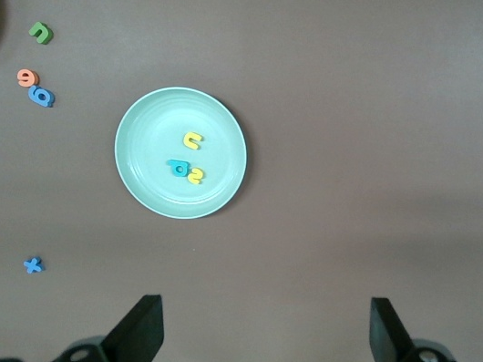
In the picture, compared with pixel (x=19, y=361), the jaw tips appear higher.
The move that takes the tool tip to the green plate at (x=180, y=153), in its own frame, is 15.9 cm left, 5.0 cm up and 39.2 cm forward.
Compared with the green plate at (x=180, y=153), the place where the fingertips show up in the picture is lower.
